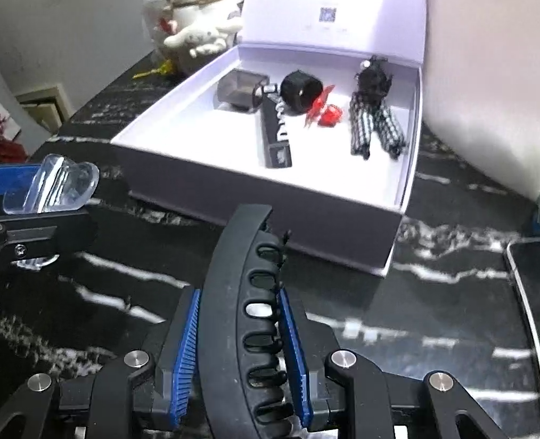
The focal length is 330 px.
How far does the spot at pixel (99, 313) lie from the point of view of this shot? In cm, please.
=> 19.9 centimetres
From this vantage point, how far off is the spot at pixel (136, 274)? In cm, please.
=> 22.0 centimetres
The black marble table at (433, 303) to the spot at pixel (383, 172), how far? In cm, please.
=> 12.2 centimetres
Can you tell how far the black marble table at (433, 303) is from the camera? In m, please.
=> 0.189 metres
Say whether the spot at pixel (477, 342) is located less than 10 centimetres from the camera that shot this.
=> no
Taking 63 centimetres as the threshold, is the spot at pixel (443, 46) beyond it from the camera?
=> no
